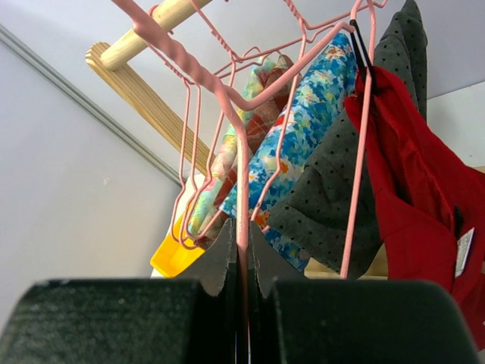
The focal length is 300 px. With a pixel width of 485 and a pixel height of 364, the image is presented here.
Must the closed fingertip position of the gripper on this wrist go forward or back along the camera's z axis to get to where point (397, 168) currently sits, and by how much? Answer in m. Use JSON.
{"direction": "forward", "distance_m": 0.134}

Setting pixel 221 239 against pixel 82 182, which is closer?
pixel 221 239

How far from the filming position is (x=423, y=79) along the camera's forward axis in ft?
1.33

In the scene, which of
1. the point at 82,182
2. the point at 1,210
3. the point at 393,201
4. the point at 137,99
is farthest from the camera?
the point at 82,182

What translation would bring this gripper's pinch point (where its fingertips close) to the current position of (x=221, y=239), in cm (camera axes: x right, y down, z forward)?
(-0.7, 0.1, -3.9)

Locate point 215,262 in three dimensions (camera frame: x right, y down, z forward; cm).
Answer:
(-0.9, 2.3, 8.9)

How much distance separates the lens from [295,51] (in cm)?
70.9

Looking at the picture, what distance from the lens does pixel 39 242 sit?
2.646ft

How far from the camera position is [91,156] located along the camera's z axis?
0.97 meters

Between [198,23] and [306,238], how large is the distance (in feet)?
1.98

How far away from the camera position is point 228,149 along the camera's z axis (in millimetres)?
475

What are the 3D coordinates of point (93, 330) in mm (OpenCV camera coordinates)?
(-16, 15, 30)

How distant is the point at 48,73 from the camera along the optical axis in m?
0.88

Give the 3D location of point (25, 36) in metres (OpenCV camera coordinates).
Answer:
(-0.613, -0.415, 0.818)

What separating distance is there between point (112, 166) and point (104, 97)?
0.23m

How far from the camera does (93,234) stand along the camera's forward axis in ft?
3.06

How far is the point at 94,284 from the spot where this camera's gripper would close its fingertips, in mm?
117

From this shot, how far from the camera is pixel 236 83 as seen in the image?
0.81m

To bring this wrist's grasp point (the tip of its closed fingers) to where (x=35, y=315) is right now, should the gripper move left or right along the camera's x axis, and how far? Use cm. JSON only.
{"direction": "left", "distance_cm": 2.1}

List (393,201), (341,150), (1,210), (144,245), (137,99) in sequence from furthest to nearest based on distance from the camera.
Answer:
(144,245) → (1,210) → (137,99) → (341,150) → (393,201)

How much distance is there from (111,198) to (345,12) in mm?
873

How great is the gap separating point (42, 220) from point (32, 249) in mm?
83

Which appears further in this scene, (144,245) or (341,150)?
(144,245)

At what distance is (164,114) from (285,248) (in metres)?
0.30

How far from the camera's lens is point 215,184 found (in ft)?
1.46

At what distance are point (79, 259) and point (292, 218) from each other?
800mm

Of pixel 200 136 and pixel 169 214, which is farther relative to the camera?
pixel 169 214
